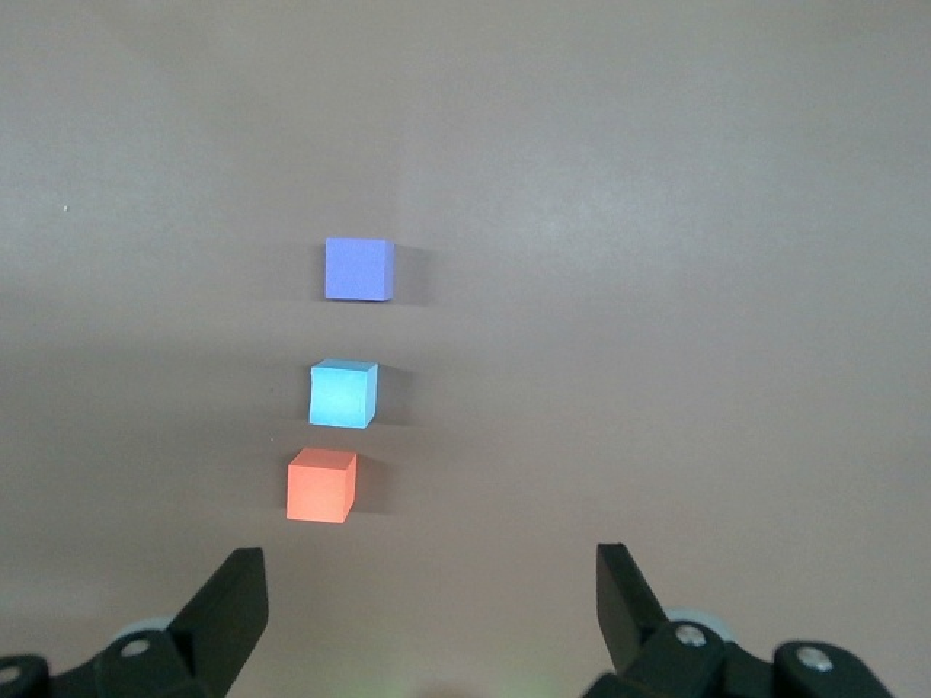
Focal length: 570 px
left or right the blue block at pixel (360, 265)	Left.
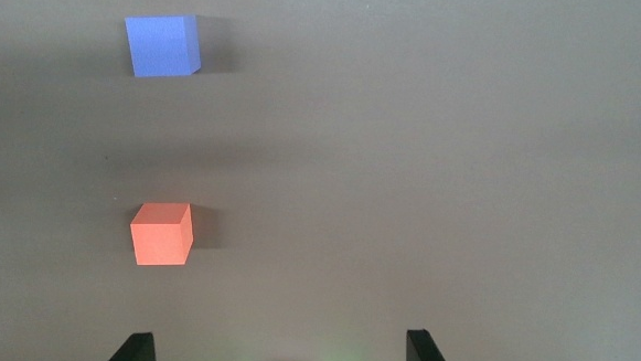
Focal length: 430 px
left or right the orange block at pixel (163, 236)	Left.
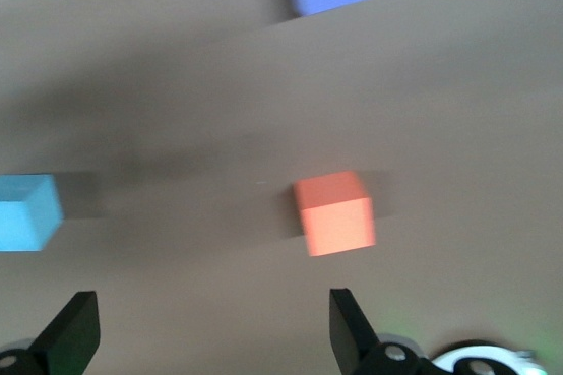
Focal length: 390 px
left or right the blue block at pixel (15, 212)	Left.
